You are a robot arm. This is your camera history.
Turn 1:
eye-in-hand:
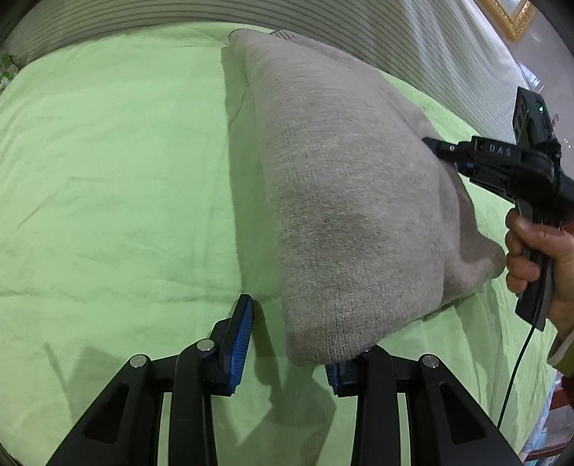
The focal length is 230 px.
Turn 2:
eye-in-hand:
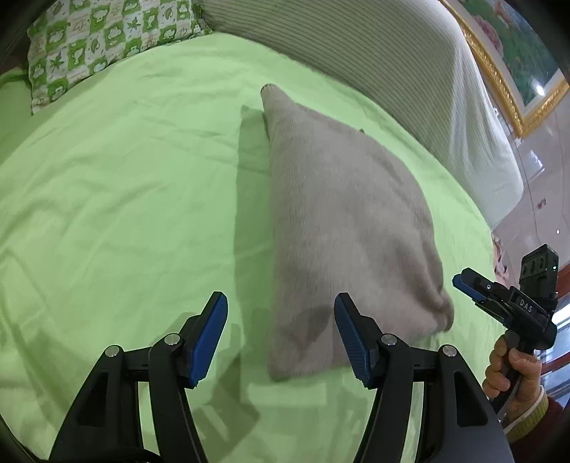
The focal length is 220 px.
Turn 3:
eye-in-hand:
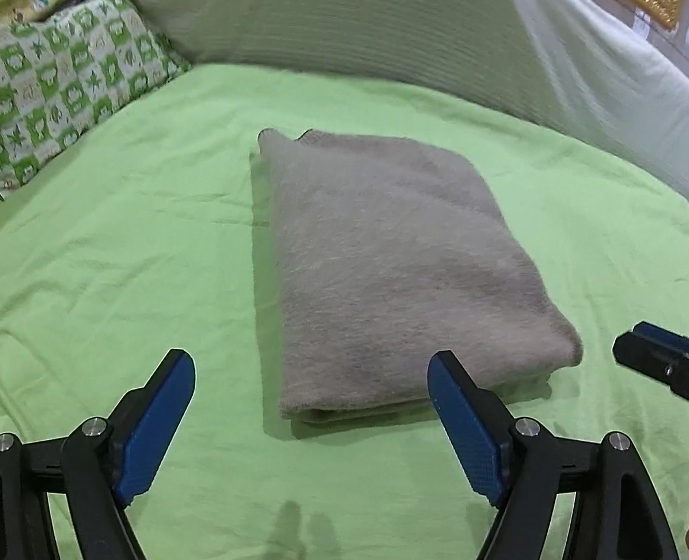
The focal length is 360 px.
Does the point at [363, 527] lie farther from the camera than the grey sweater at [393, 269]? no
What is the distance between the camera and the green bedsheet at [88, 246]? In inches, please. 10.8 inches
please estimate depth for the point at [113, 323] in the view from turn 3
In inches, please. 9.4 inches
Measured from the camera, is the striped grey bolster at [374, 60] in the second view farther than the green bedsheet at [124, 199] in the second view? yes
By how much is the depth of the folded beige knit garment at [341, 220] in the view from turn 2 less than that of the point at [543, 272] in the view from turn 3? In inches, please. 8.1 inches
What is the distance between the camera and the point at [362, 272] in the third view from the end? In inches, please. 3.5 inches
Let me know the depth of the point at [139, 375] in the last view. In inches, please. 8.6 inches
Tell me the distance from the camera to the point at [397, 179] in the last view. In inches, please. 12.8 inches
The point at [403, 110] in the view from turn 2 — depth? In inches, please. 16.1 inches
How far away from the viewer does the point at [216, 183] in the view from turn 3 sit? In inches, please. 14.2 inches
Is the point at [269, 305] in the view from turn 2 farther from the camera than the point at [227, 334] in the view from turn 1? yes
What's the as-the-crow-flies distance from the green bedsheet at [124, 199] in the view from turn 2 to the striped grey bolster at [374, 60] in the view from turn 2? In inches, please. 19.5 inches
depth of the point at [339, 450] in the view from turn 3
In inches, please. 8.6 inches
